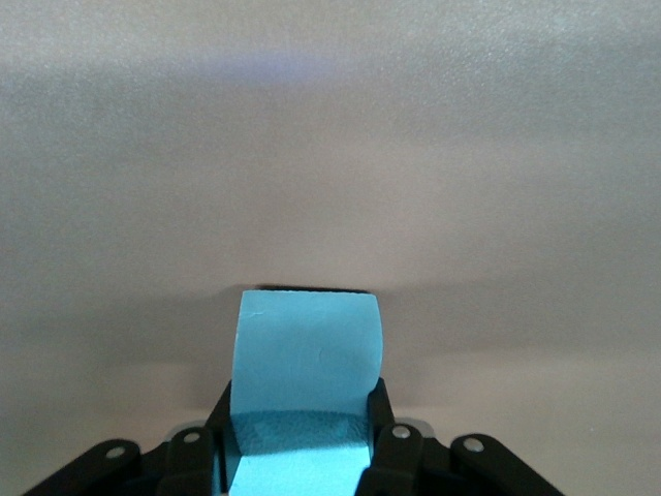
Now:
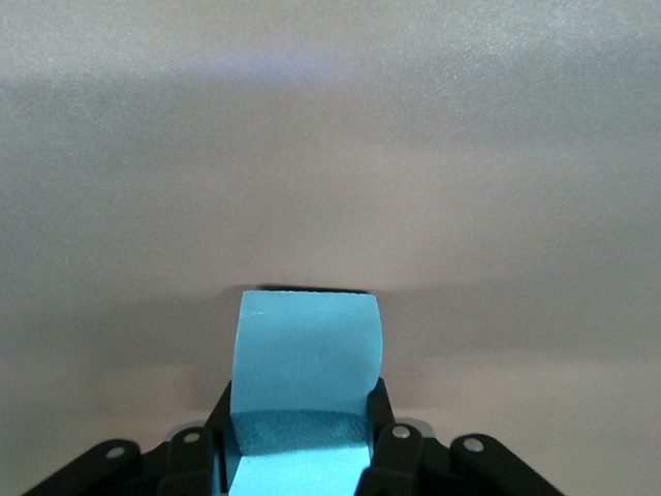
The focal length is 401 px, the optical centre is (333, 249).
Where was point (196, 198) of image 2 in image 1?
[194, 205]
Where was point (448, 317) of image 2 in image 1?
[447, 321]
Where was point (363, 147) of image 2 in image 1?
[361, 153]
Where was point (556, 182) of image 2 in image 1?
[554, 188]
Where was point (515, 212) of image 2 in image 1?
[514, 217]
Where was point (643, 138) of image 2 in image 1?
[642, 145]
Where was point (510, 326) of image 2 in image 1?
[508, 329]
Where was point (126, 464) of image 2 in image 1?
on the gripper
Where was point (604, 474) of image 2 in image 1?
[601, 474]
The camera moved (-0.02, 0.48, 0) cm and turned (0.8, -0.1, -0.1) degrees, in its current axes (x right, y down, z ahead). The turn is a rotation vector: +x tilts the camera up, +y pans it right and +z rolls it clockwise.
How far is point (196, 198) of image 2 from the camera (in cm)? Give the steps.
Same point in image 1: (194, 205)
Lens distortion: small
Without the rotation = (194, 205) rotated by (-0.8, 0.1, 0.1) degrees = (195, 210)
Parallax in y = 210 − 198 = 12 px
Pixels from centre = 210 − 249 = -39 px
Depth = (focal length × move down − pixels from centre × move ahead) ÷ parallax = (401 × 0.48 − (-39) × 0) ÷ 12 = (192.48 − 0) ÷ 12 = 192.48 ÷ 12 = 16.0 cm
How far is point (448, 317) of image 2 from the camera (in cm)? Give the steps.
Same point in image 1: (447, 321)
Lens distortion: small
Without the rotation = (447, 321) rotated by (-0.8, 0.1, 0.1) degrees = (448, 327)
Parallax in y = 327 − 317 = 10 px
Pixels from centre = 327 − 249 = 78 px
Depth = (focal length × move down − pixels from centre × move ahead) ÷ parallax = (401 × 0.48 − 78 × 0) ÷ 10 = (192.48 − 0) ÷ 10 = 192.48 ÷ 10 = 19.2 cm
